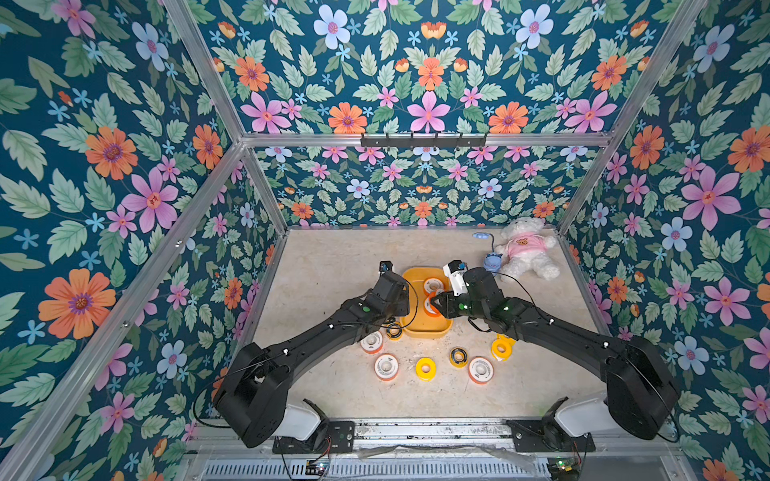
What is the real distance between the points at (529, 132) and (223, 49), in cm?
90.0
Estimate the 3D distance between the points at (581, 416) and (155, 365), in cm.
92.1
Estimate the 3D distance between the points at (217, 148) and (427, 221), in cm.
76.4
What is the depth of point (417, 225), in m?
1.26
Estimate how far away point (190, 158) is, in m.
0.77
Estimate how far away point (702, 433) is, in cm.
68.7
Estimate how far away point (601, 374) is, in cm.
46.6
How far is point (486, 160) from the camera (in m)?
1.03
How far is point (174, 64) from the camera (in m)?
0.70
